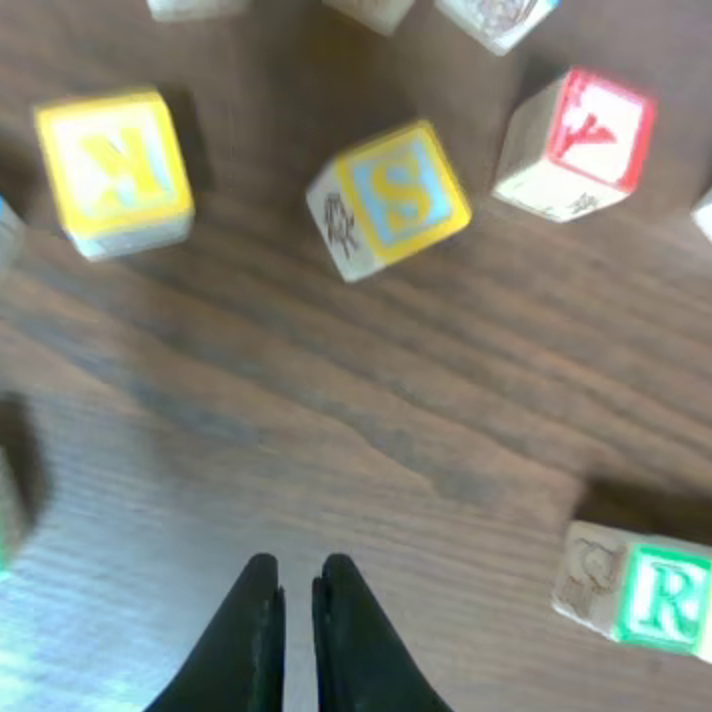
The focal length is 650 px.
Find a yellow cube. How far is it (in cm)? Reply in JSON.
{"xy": [111, 143], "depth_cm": 15.3}
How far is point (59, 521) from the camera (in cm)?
17.9
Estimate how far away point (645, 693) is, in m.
0.217
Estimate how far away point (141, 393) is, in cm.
18.4
